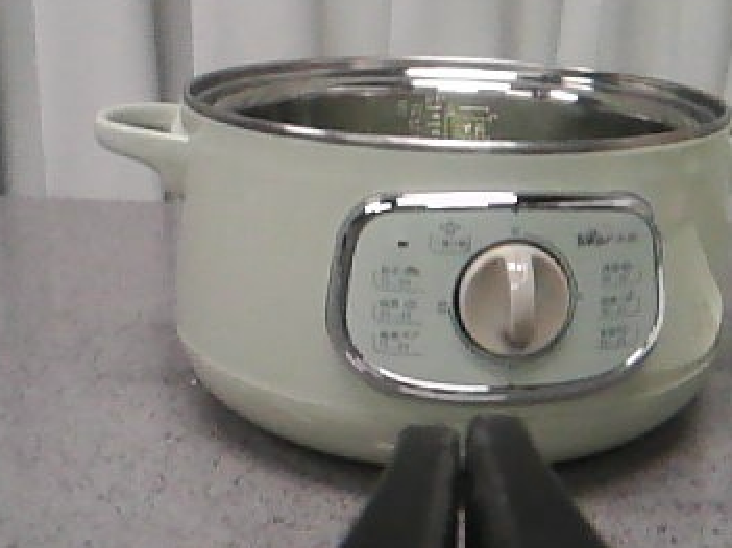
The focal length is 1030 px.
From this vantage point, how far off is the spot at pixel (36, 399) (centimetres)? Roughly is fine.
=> 48
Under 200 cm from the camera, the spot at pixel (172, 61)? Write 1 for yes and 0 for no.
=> 1
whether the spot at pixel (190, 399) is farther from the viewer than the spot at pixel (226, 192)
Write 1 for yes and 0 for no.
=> 1
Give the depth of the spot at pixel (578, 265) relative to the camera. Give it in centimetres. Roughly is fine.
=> 35
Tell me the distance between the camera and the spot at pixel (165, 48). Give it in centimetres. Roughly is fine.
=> 78
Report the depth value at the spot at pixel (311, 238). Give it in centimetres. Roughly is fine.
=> 37
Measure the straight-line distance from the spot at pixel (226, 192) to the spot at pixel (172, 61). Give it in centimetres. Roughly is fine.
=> 42
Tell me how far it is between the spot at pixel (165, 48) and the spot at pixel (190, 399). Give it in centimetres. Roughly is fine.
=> 39
